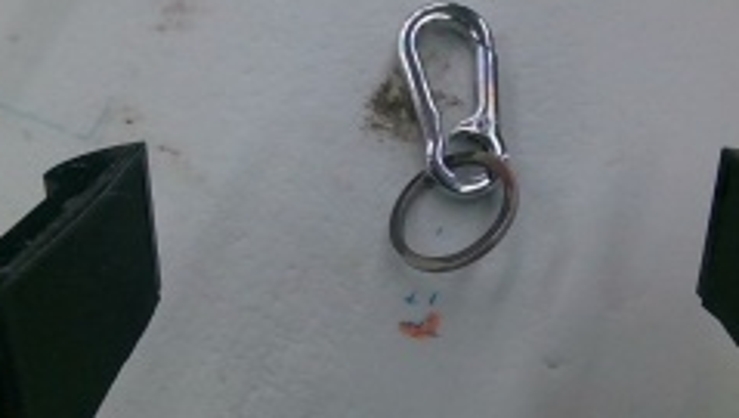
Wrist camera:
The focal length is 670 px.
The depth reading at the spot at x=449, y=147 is 157 millimeters.
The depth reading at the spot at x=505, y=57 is 161 millimeters.
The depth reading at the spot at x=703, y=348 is 137 millimeters.
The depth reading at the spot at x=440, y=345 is 148 millimeters.
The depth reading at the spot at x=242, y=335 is 158 millimeters.
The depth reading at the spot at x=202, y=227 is 167 millimeters.
